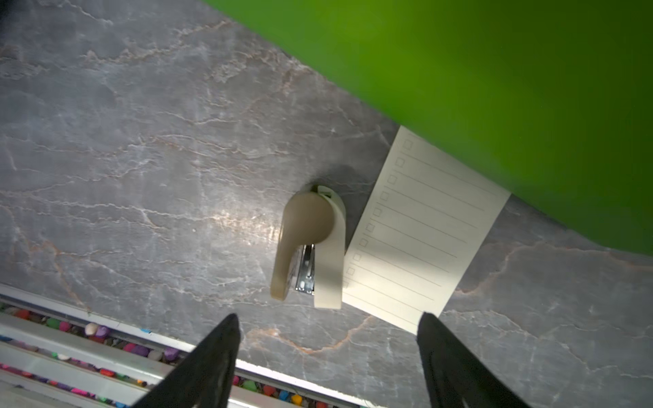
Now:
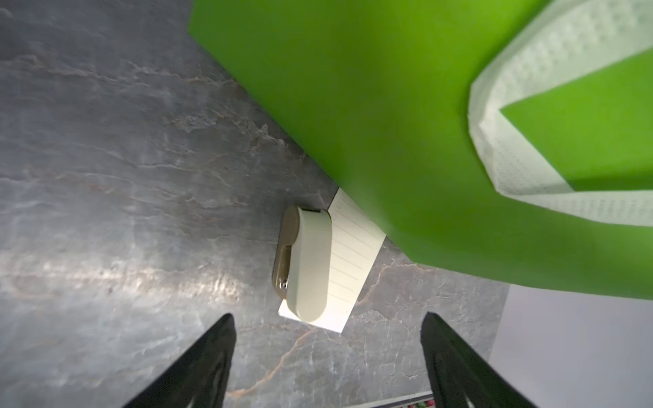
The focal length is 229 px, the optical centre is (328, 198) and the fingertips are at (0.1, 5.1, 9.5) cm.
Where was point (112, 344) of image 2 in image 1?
[203, 273]
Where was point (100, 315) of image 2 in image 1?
[192, 248]
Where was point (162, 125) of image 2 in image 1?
[204, 81]
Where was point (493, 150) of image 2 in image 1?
out of view
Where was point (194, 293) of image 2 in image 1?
[252, 242]
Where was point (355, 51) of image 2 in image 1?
out of view
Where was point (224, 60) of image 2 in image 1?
out of view
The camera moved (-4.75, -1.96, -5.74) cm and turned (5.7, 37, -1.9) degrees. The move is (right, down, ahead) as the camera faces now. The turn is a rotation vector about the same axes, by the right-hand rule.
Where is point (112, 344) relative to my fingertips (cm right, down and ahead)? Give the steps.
In image 1: (203, 273)
Lens distortion: small
With the camera's turn undone = (203, 273) rotated by (-5.7, -37, 1.9) degrees = (-221, 396)
Parallax in x = -221 − 112 = -333 px
Pixels from centre = -221 − 328 = -549 px
Depth = (focal length × move right − pixels from centre × move ahead) ÷ parallax = (229 × (-4.75) − (-549) × (-5.74)) ÷ (-333) = (-1087.75 − 3151.26) ÷ (-333) = -4239.01 ÷ (-333) = 12.7 cm
Right of the camera ≈ -12.0 cm
Down from the camera ≈ 7.6 cm
From the fingertips = (right, down, depth) − fingertips = (-12.0, 7.6, 12.7) − (0.1, 5.1, 9.5) = (-12.1, 2.5, 3.2) cm
Between the fingers? no
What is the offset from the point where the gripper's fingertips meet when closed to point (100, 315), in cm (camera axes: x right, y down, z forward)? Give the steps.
In image 1: (192, 248)
Lens distortion: small
With the camera's turn undone = (192, 248) rotated by (-5.7, -37, 1.9) degrees = (-265, 343)
Parallax in x = -265 − 100 = -365 px
Pixels from centre = -265 − 328 = -593 px
Depth = (focal length × move right − pixels from centre × move ahead) ÷ parallax = (229 × (-4.75) − (-593) × (-5.74)) ÷ (-365) = (-1087.75 − 3403.82) ÷ (-365) = -4491.57 ÷ (-365) = 12.3 cm
Right of the camera ≈ -12.3 cm
Down from the camera ≈ 5.9 cm
From the fingertips = (right, down, depth) − fingertips = (-12.3, 5.9, 12.3) − (0.1, 5.1, 9.5) = (-12.4, 0.8, 2.8) cm
Between the fingers? no
